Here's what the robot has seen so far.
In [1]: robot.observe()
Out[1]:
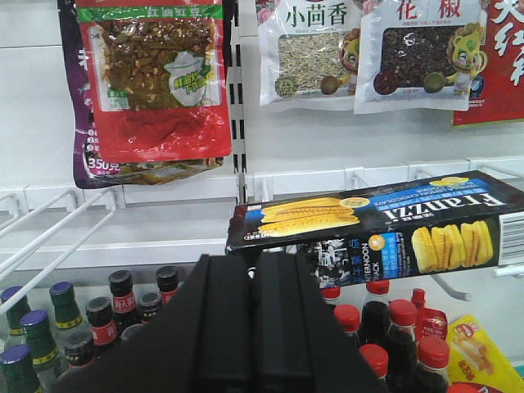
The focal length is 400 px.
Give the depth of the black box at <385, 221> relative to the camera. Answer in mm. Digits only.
255
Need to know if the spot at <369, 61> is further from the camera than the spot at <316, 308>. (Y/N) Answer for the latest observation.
Y
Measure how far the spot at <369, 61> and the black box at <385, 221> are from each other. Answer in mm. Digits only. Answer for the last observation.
254
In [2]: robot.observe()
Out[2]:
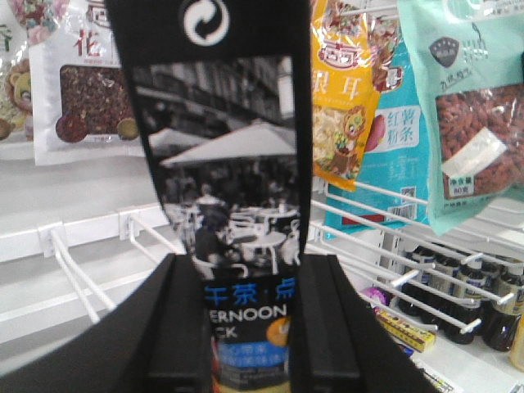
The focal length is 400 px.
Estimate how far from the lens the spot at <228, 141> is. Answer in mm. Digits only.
73
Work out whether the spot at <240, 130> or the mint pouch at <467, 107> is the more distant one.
mint pouch at <467, 107>
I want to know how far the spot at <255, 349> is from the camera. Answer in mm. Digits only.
101
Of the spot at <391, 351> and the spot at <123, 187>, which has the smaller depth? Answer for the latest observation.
spot at <391, 351>
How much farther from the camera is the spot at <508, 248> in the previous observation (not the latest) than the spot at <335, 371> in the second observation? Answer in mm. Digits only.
171
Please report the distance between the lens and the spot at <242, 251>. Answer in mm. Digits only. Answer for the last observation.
86
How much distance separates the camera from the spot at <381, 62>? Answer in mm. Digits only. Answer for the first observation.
446
